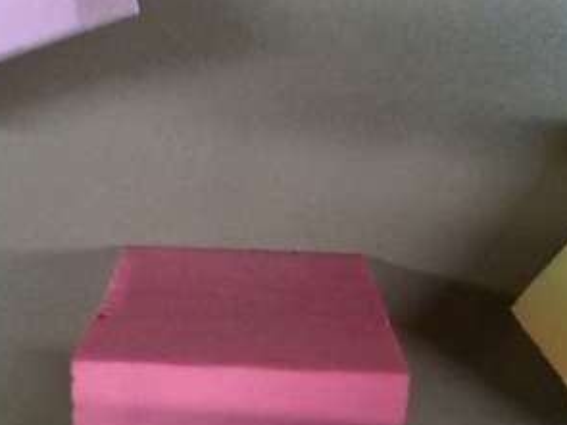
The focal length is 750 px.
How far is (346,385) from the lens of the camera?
132mm

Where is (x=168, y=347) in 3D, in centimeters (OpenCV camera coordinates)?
(-2.1, 2.5, 13.6)

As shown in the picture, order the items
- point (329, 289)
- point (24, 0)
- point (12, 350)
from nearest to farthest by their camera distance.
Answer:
point (24, 0) < point (329, 289) < point (12, 350)

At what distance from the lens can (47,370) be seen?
0.639 feet

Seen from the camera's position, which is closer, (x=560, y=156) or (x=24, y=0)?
(x=24, y=0)

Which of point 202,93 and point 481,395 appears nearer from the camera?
point 202,93

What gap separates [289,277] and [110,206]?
0.048 m

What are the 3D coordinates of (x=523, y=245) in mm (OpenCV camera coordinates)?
(61, 8, 190)

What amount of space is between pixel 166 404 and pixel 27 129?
8.0 cm

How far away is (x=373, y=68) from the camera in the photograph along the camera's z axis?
0.572ft

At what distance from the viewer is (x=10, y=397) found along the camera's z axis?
7.75 inches

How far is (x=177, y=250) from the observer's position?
0.185 meters

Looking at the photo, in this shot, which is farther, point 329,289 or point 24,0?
point 329,289

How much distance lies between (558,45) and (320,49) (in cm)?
5.5

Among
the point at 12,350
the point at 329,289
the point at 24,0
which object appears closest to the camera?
the point at 24,0

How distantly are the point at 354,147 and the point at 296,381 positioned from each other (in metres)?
0.068

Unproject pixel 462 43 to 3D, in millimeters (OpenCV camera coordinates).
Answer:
(41, -39, 174)

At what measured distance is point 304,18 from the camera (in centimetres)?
17.0

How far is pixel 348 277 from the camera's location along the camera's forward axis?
0.175 meters

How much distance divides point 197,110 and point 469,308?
86 mm

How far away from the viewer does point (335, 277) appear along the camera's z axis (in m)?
0.174

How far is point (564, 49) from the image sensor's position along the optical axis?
175 mm

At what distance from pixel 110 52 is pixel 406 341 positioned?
0.104m
